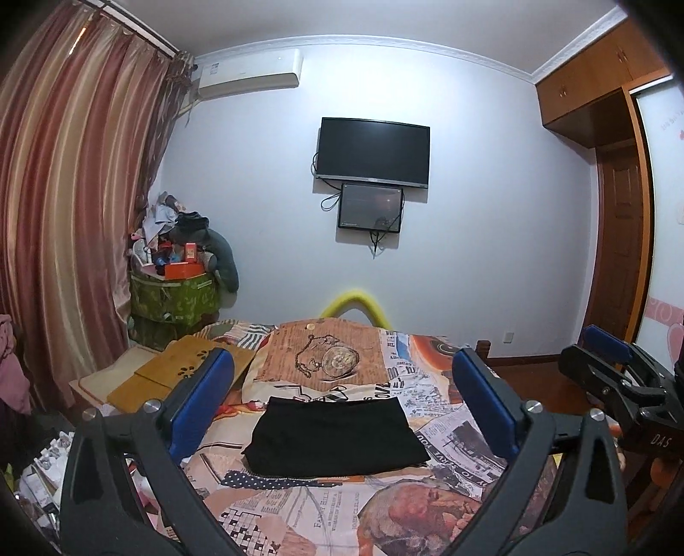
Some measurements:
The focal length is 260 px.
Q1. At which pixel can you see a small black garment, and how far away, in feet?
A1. (336, 439), 1.4 ft

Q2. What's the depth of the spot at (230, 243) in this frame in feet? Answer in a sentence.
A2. The distance between the lens and the spot at (230, 243) is 5.8 ft.

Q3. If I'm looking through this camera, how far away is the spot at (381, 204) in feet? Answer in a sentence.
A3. The depth of the spot at (381, 204) is 5.2 ft.

